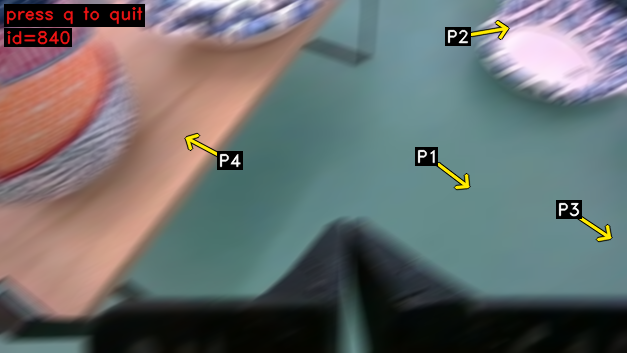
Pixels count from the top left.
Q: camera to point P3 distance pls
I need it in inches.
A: 13.1
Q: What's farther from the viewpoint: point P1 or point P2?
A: point P2
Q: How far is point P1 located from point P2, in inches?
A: 10.4
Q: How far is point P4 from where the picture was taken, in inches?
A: 9.3
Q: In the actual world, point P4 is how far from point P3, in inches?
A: 16.9
